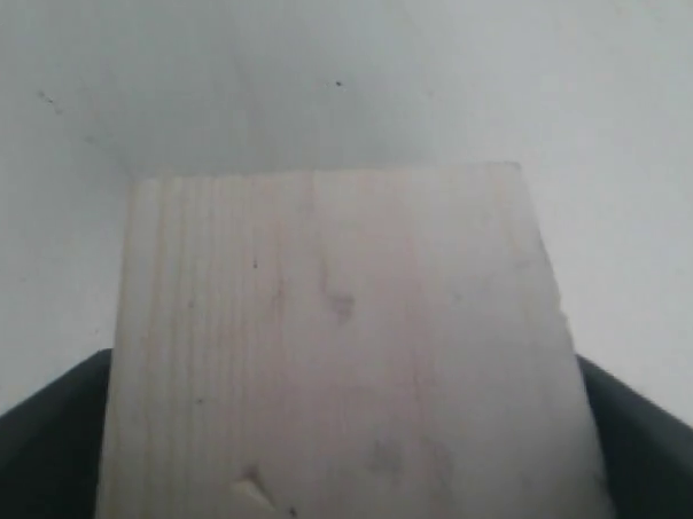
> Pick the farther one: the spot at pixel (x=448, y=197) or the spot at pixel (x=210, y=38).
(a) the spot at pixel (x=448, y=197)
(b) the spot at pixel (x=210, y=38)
b
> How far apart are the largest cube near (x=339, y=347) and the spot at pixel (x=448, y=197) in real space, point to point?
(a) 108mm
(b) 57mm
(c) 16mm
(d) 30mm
d
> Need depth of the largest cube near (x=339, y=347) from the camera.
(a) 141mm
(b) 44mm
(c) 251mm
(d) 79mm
d
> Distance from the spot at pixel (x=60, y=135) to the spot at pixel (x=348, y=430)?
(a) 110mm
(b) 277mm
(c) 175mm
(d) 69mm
c
